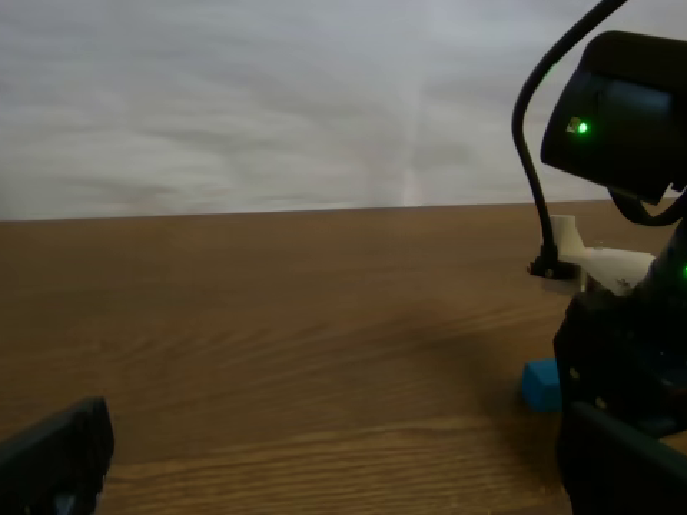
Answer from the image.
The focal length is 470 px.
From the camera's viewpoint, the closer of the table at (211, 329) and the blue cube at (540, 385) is the blue cube.
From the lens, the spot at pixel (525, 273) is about 53.6 centimetres away.
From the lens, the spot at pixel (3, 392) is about 32.8 centimetres away.
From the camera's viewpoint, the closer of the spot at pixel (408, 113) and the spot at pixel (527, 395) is the spot at pixel (527, 395).
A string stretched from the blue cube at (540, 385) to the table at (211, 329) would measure 27.1 centimetres.
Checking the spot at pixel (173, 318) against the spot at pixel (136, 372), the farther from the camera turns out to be the spot at pixel (173, 318).
